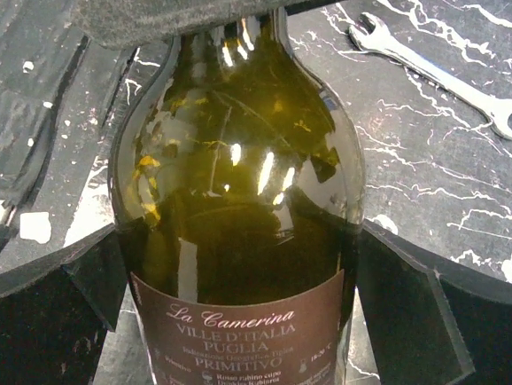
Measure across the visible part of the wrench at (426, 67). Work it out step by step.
True size ~ 14.1 cm
Edges: (368, 31), (508, 118)
Size in pixels = sqrt((508 - 368)**2 + (118 - 31)**2) = 165 px
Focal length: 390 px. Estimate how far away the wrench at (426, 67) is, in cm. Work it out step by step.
Distance from the camera = focal length * true size / size in pixels = 390 * 14.1 / 165 = 33.3 cm
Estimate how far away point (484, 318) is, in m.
0.066
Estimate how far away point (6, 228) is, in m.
0.229
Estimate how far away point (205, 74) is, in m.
0.091
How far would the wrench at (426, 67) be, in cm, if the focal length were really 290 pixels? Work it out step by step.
Distance from the camera = focal length * true size / size in pixels = 290 * 14.1 / 165 = 24.8 cm
